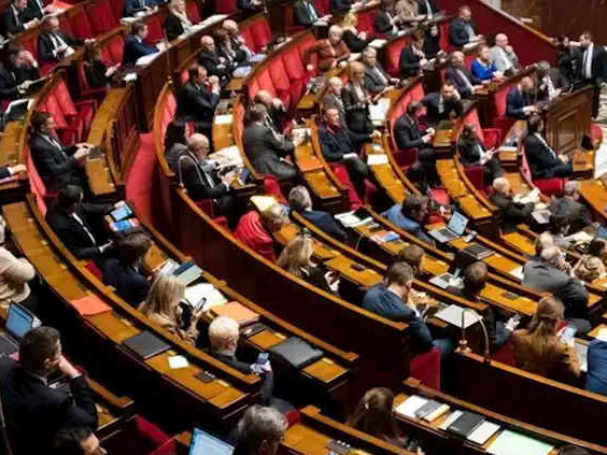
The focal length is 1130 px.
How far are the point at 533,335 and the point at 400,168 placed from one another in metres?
4.38

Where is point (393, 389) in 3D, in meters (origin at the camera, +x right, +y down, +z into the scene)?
(0.49, 0.88, 6.12)

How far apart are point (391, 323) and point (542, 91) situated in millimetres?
7041

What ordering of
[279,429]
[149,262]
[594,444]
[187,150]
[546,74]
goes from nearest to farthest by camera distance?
[279,429] → [594,444] → [149,262] → [187,150] → [546,74]

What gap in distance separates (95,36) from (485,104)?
14.1 feet

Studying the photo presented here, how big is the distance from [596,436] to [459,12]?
9.92m

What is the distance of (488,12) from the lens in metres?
15.2

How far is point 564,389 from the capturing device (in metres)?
5.56

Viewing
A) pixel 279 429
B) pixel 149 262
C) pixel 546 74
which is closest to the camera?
pixel 279 429

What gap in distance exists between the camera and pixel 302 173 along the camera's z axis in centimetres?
894

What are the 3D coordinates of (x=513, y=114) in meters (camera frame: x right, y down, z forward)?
(2.23, -1.20, 11.87)

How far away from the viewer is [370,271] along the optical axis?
712cm

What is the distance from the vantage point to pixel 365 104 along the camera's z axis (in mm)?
10841

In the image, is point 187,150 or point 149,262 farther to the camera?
point 187,150

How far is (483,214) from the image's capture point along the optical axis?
352 inches

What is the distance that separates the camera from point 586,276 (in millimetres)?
7489

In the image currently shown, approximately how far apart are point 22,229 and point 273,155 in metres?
2.56

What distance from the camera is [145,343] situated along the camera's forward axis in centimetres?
574

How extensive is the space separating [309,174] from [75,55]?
126 inches

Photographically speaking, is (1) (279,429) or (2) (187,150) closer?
(1) (279,429)

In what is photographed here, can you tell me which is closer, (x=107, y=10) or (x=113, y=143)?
(x=113, y=143)

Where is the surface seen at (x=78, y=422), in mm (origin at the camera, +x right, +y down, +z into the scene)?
(-920, 800, 4732)

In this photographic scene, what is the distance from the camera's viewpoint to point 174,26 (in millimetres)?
12136
